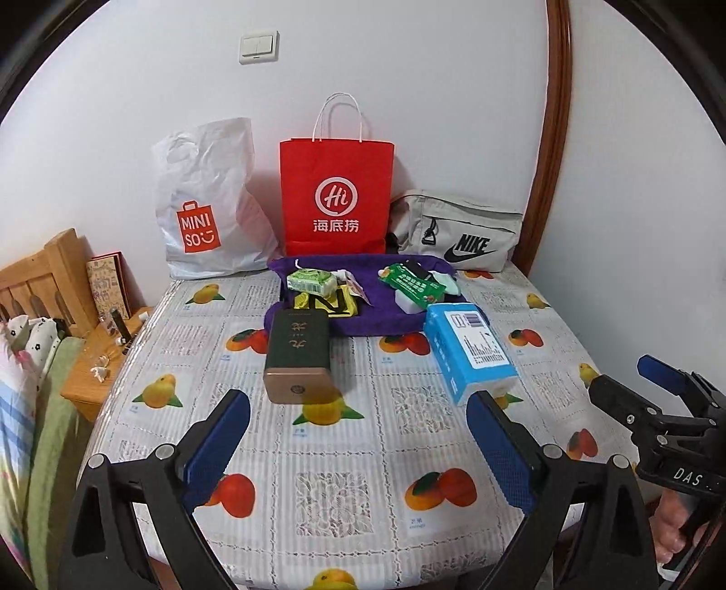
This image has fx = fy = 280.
The distance between the lens and point x=555, y=454 is 6.2 centimetres.
Out of point x=316, y=366 and point x=273, y=526, closest to the camera is point x=273, y=526.
In this image, point x=305, y=160 is behind point x=463, y=474 by roughly 20.6 centimetres.
Looking at point x=592, y=376 and point x=350, y=442, the one further back is point x=592, y=376.
